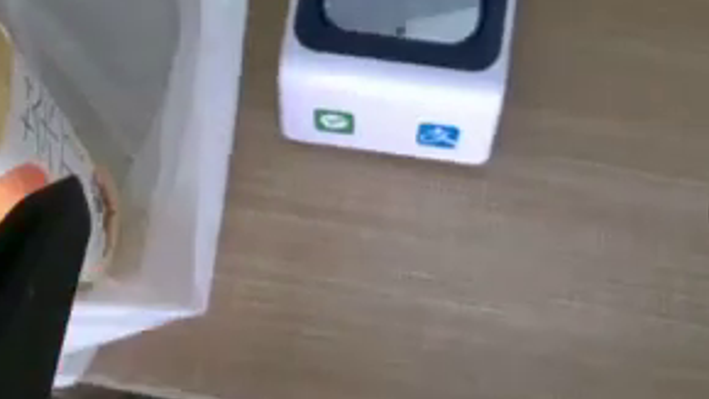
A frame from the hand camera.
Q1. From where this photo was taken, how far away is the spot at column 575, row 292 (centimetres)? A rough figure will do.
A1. 37

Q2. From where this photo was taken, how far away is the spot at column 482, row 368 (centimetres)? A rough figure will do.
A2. 35

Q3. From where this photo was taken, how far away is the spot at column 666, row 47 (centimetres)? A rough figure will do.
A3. 43

